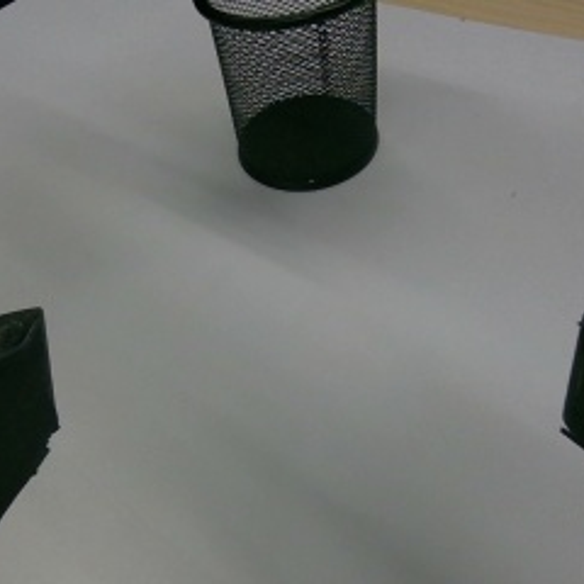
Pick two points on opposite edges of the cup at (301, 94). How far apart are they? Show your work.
Actual size ≈ 7.5 cm
Opposite edges: (226, 96), (375, 93)
Size in the image = sqrt((375 - 226)^2 + (96 - 93)^2) = 149 px
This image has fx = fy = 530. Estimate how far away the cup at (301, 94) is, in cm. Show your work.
Distance = focal length * actual size / size in the image = 530 * 7.5 / 149 = 26.7 cm
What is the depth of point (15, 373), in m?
0.071
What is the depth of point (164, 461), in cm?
21.3
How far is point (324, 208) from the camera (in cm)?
28.2
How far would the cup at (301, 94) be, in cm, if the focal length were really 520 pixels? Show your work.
Distance = focal length * actual size / size in the image = 520 * 7.5 / 149 = 26.2 cm
